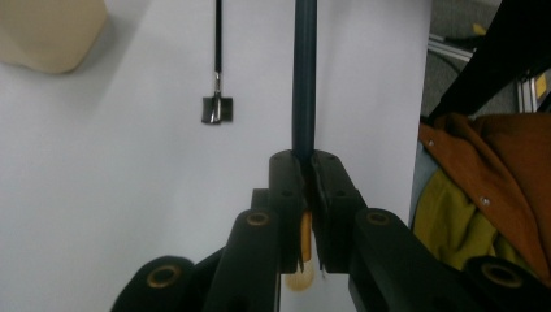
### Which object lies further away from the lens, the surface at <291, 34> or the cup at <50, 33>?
The surface at <291, 34>

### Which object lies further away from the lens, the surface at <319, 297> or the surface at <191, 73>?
The surface at <191, 73>

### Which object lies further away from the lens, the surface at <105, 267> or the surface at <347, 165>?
The surface at <347, 165>

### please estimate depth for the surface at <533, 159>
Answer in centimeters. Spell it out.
Twenty-nine centimetres

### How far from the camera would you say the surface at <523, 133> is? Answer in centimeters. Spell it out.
Thirty-three centimetres

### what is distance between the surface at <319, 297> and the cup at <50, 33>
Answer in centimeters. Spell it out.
Twenty-six centimetres

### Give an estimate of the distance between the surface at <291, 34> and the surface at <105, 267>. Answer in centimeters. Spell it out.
Twenty-five centimetres

